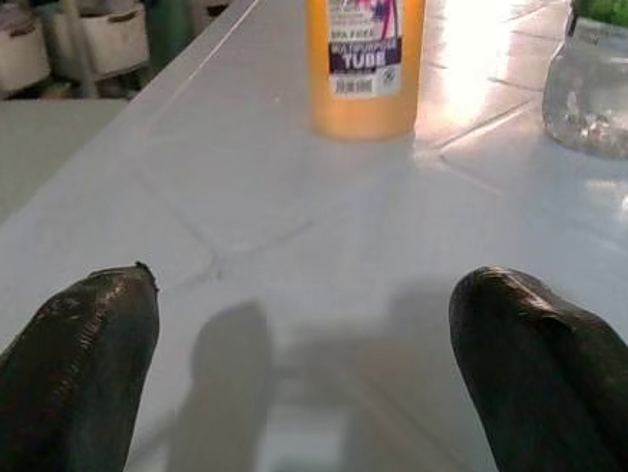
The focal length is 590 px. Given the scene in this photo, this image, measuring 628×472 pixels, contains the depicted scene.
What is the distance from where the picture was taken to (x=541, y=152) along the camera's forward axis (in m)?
0.272

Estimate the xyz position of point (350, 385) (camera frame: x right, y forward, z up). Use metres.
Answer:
(0.009, 0.151, -0.039)

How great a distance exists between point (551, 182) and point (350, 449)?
0.522 ft

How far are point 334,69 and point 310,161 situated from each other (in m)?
0.042

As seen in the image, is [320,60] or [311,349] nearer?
[311,349]

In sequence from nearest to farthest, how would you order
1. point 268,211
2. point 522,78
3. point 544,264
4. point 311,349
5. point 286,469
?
point 286,469
point 311,349
point 544,264
point 268,211
point 522,78

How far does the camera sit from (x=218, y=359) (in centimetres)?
16.0

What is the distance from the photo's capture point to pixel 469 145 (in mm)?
281

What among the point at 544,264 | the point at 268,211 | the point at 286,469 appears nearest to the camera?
the point at 286,469

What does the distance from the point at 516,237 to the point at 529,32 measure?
30.8cm

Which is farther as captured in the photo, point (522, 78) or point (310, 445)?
point (522, 78)

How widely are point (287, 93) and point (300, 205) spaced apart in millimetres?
145

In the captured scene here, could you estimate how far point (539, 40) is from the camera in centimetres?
43.9

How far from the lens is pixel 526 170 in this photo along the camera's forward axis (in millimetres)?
257

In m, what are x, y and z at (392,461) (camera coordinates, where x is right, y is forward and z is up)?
(0.017, 0.131, -0.051)

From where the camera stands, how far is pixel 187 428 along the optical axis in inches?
5.49

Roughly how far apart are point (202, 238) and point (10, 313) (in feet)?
0.231

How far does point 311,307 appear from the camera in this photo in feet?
0.585

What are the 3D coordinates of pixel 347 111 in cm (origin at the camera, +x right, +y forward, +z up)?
(1.5, 27.3, 5.7)

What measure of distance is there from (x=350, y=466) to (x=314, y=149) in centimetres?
17.8

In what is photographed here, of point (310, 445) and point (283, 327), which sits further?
point (283, 327)

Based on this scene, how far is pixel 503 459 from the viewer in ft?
0.282

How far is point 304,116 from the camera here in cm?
32.1
